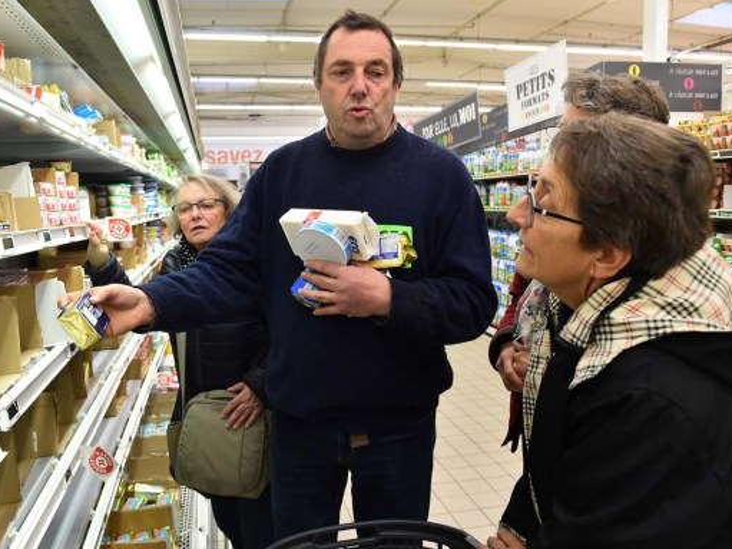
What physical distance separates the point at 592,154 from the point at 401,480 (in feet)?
3.39

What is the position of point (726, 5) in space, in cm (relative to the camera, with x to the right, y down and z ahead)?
(683, -510, 1206)

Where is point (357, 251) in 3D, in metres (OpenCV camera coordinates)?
(-0.02, -0.05, 1.46)

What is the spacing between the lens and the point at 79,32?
2837mm

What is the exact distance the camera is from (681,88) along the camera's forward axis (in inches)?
231

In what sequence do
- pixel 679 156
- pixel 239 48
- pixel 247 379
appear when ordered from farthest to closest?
pixel 239 48, pixel 247 379, pixel 679 156

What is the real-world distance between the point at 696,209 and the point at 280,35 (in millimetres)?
10920

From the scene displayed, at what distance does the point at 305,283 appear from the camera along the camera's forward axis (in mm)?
1511

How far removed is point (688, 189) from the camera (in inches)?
41.1

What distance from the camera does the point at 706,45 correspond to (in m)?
13.6

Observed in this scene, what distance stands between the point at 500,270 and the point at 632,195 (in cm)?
725

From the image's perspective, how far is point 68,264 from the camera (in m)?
2.07

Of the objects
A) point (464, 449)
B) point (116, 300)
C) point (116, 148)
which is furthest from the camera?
point (464, 449)

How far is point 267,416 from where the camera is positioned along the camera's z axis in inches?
84.0

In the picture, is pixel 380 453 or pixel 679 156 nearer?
pixel 679 156

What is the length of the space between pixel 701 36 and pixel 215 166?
41.8 ft

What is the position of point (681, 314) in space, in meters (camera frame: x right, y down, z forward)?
(0.49, 0.06, 0.99)

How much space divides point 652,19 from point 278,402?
669 centimetres

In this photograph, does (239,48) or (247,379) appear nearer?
(247,379)

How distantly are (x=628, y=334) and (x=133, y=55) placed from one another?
301 centimetres

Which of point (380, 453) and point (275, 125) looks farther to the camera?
point (275, 125)

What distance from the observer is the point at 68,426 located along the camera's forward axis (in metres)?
1.96

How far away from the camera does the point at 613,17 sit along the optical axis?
12072 millimetres
